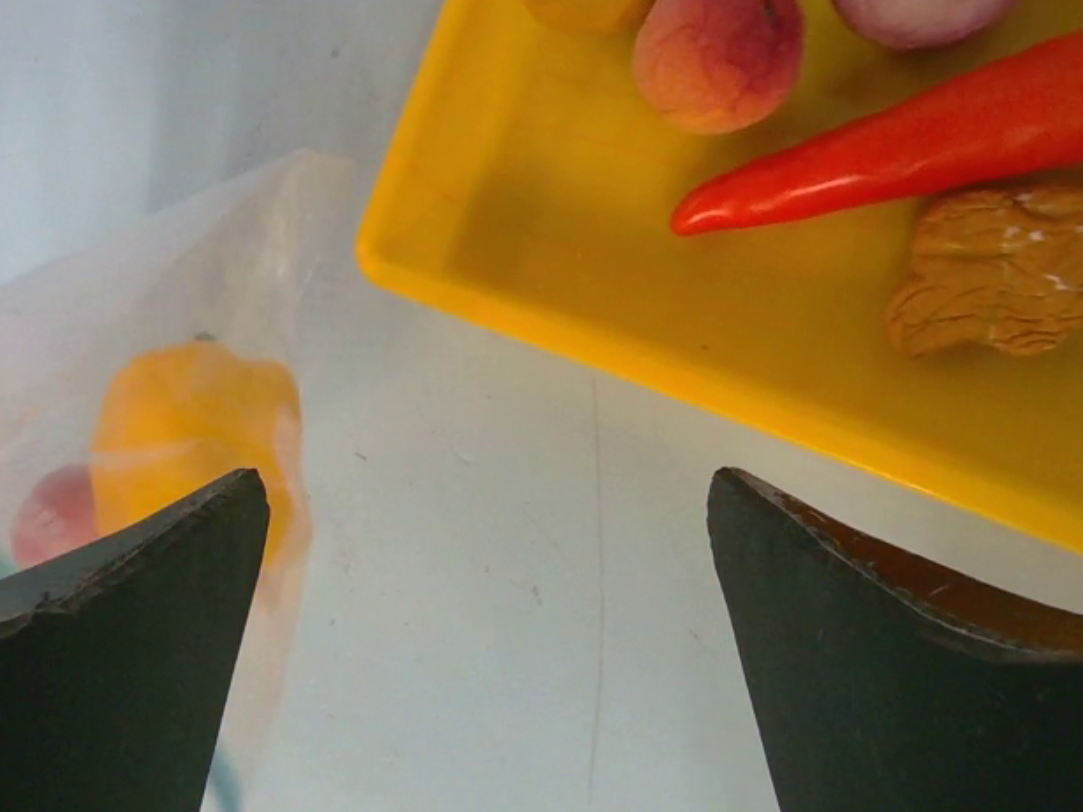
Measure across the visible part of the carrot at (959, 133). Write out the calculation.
True span ≈ 3.8 cm
Opposite edges: (943, 83), (976, 181)
Span in the image = √((976 - 943)² + (181 - 83)²) = 103 px
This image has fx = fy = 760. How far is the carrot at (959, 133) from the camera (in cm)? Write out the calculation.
Depth = focal length × true span / span in the image = 760 × 3.8 / 103 = 28.0 cm
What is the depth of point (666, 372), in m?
0.276
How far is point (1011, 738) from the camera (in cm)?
6.4
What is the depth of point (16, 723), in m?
0.071
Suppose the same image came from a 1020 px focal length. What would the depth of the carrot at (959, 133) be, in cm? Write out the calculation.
Depth = focal length × true span / span in the image = 1020 × 3.8 / 103 = 37.6 cm
